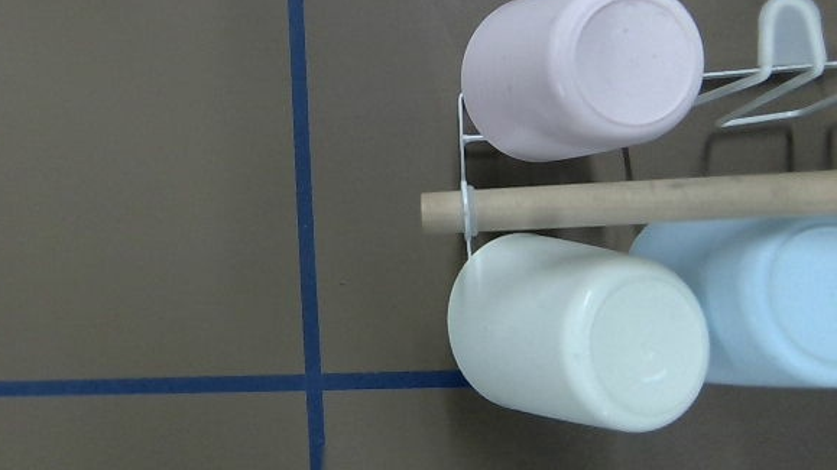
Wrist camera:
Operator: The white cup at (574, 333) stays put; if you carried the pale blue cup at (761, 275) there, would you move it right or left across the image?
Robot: left
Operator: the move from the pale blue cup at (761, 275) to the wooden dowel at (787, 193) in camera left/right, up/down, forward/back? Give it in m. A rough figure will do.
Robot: right 0.00 meters, then up 0.03 meters, then back 0.01 meters
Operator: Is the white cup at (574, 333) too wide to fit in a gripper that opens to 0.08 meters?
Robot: no
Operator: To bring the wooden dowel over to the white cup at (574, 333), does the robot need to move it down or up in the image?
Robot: down
